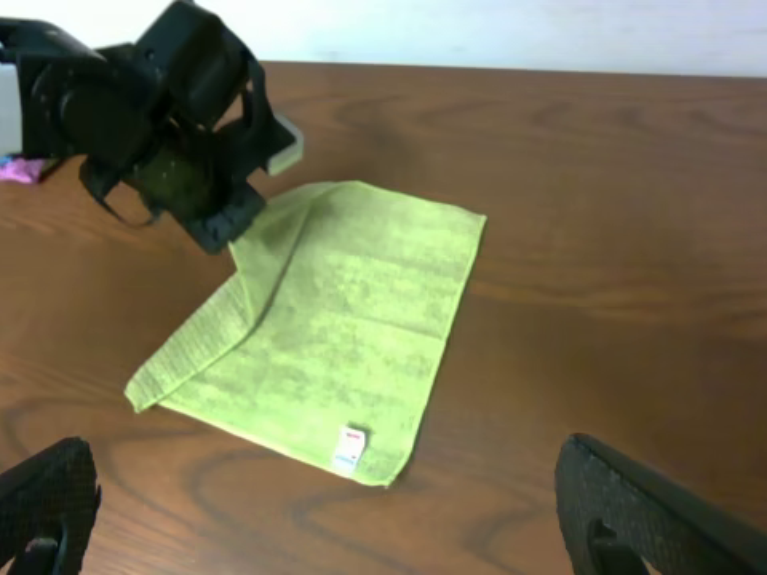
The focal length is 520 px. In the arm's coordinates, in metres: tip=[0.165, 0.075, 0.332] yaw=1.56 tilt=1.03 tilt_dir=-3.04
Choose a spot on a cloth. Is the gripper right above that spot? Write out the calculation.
Cloth: pixel (299, 358)
Where the gripper would land: below the image
Gap right in the image ≈ -0.080 m
Gap up in the image ≈ 0.190 m
Image right, in the arm's axes = (cos(yaw), sin(yaw)) = (cos(1.56), sin(1.56)) = (0.011, 1.000)
Image up, in the arm's axes = (-sin(yaw), cos(yaw)) = (-1.000, 0.011)
Move = gap right · image right + gap up · image up = -0.080 · (0.011, 1.000) + 0.190 · (-1.000, 0.011) = (-0.191, -0.078) m
Target = tip + move = (0.165, 0.075) + (-0.191, -0.078) = (-0.026, -0.003) m
Distance to move = √((-0.191)² + (-0.078)²) = 0.206 m
Lined up (within 0.02 m)? 0.206 ≥ 0.02, so no
